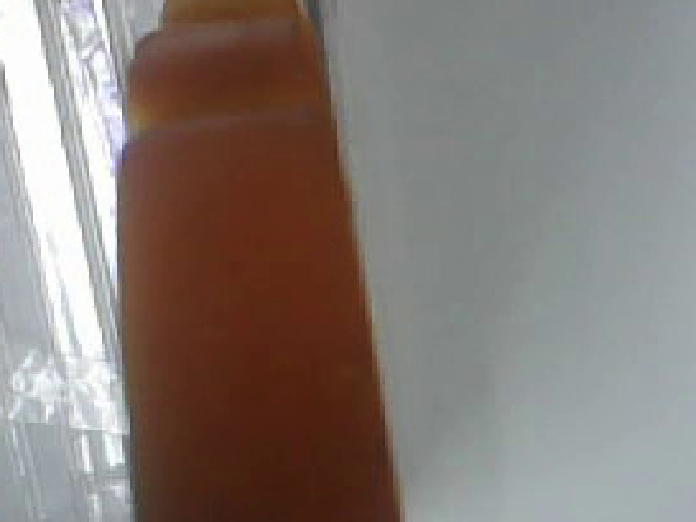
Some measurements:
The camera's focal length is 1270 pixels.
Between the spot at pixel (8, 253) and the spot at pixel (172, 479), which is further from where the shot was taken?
It's the spot at pixel (8, 253).
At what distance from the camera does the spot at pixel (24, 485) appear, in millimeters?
Roughly 235 millimeters.
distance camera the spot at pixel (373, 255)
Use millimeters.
Roughly 219 millimeters.
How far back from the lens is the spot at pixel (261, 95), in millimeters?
101 millimeters or so.
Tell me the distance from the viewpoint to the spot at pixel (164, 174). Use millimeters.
Close to 93 millimeters.
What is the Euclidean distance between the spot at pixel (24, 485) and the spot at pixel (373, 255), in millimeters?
It's about 79 millimeters.
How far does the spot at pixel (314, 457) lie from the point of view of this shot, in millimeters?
The spot at pixel (314, 457) sits about 87 millimeters away.
